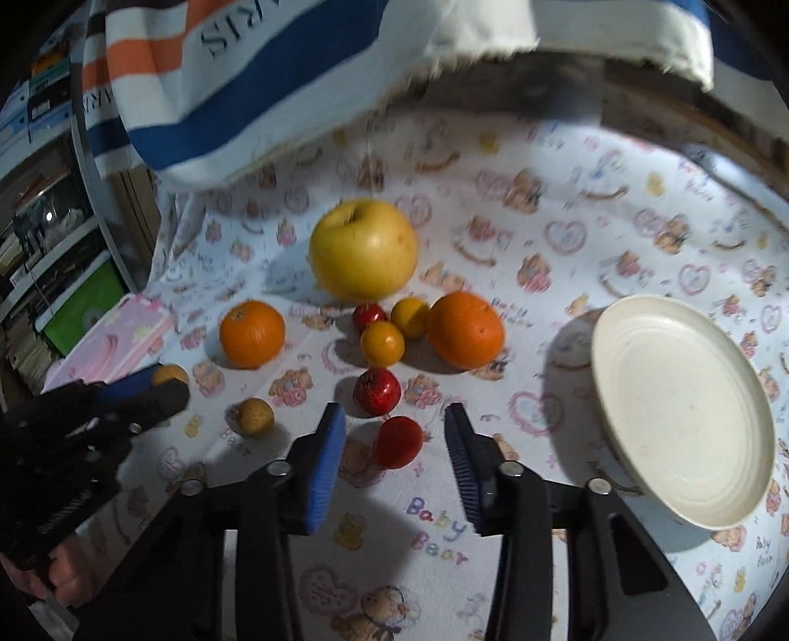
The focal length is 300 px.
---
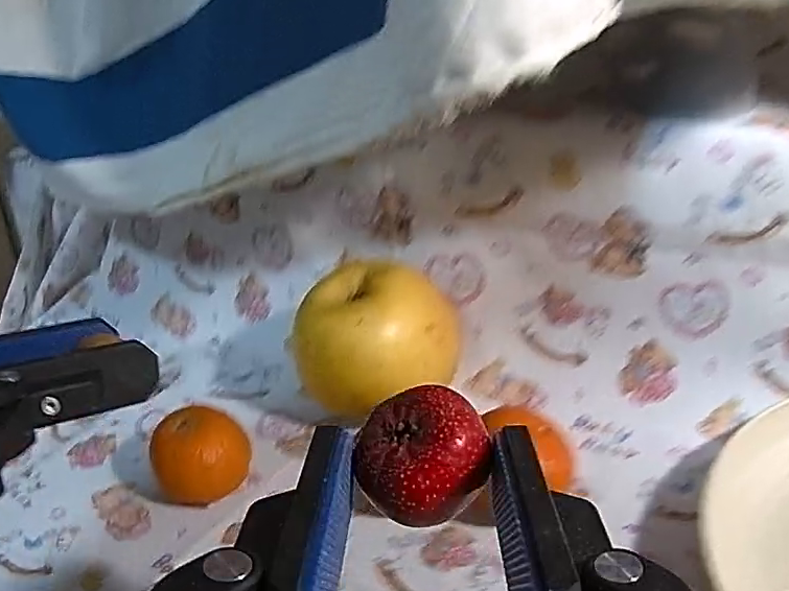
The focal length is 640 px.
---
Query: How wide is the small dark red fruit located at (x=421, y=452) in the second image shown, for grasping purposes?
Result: about 28 mm
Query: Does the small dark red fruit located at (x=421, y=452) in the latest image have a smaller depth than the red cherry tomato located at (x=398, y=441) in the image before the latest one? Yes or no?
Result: yes
